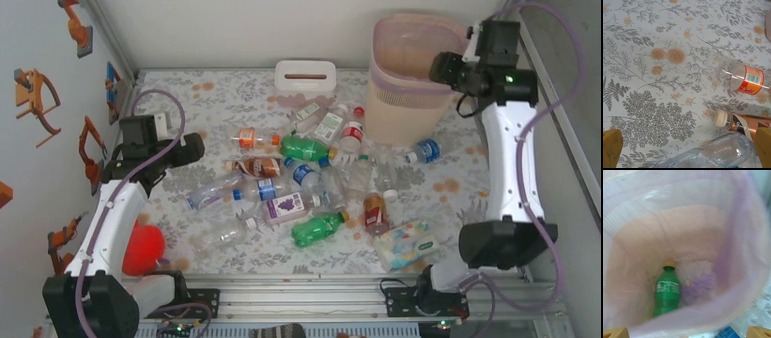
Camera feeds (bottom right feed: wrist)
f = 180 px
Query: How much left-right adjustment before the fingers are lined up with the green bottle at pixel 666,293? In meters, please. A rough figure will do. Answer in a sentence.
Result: The sideways correction needed to align the end effector with the green bottle at pixel 666,293 is 0.05 m to the left.
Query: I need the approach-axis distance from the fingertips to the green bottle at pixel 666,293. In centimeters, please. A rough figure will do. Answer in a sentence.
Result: Along where the gripper points, the separation between its tips and the green bottle at pixel 666,293 is 28 cm.
